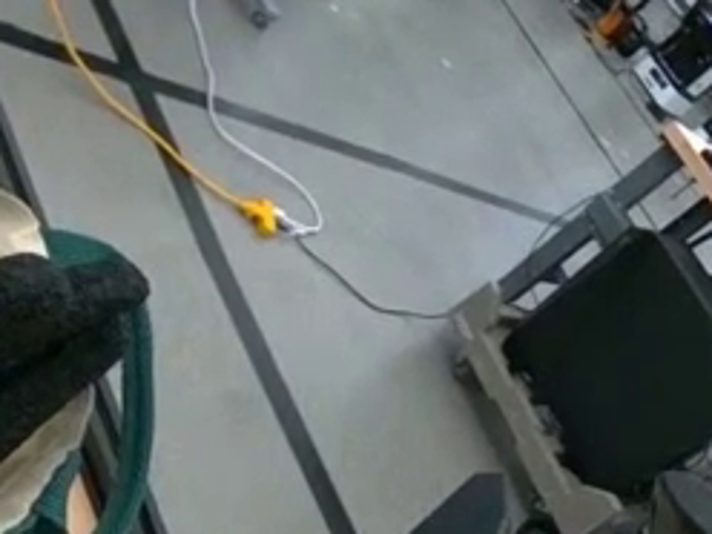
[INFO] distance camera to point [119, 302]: 25 centimetres
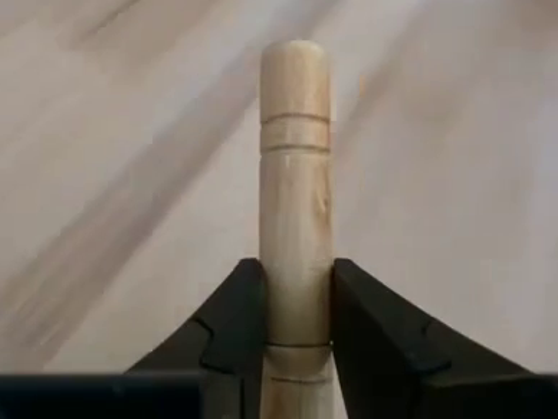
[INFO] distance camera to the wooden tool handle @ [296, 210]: 10 centimetres
